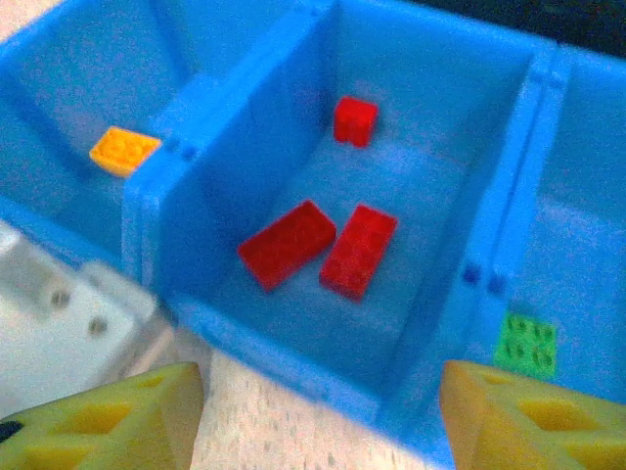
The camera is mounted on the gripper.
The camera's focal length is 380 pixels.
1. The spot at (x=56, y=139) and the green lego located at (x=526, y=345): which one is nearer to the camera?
The green lego located at (x=526, y=345)
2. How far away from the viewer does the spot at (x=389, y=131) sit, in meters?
About 0.328 meters
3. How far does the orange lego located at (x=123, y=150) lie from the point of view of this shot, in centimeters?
About 30.7 centimeters
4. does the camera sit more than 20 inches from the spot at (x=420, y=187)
No
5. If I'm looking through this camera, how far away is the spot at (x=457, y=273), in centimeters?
About 15.7 centimeters
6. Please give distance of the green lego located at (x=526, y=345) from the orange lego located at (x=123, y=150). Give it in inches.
About 12.7 inches
